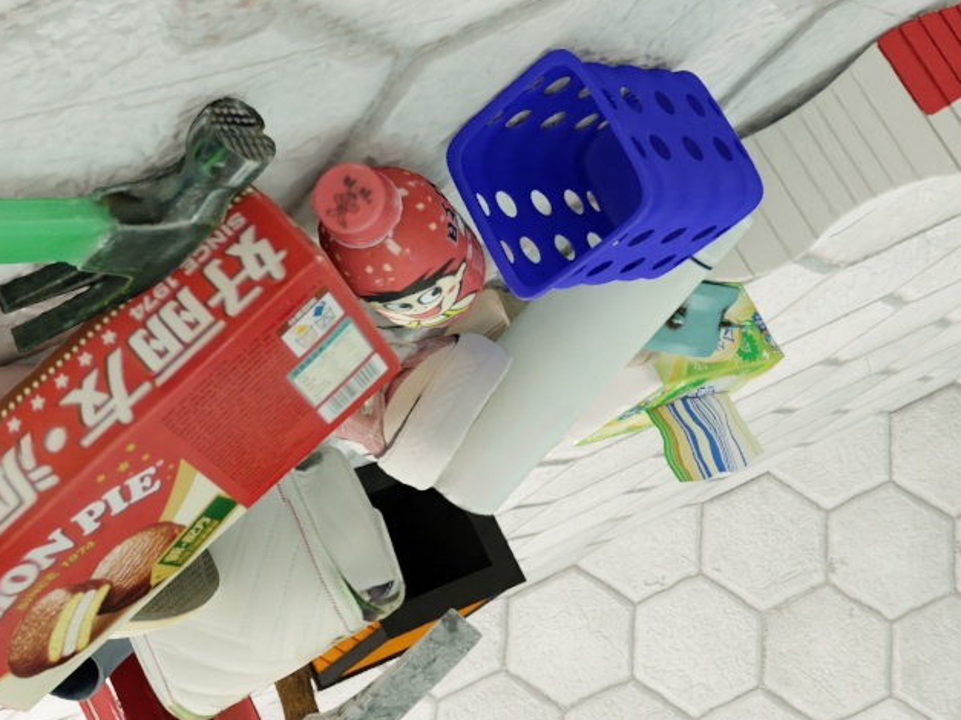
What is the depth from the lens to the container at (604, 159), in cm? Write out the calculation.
Opposite edges: (482, 241), (714, 99)
Real size across the view ≈ 12.5 cm
Size in the image = √((714 − 482)² + (241 − 99)²) = 272 px
Focal length ≈ 1410 px
Depth = focal length × real size / size in the image = 1410 × 12.5 / 272 = 64.8 cm
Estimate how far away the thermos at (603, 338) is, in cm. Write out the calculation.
Opposite edges: (749, 216), (482, 513)
Real size across the view ≈ 22.6 cm
Size in the image = √((749 − 482)² + (513 − 216)²) = 399 px
Depth = focal length × real size / size in the image = 1410 × 22.6 / 399 = 79.9 cm
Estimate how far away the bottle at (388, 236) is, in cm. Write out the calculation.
Opposite edges: (332, 166), (453, 321)
Real size across the view ≈ 8.7 cm
Size in the image = √((453 − 332)² + (321 − 166)²) = 197 px
Depth = focal length × real size / size in the image = 1410 × 8.7 / 197 = 62.3 cm
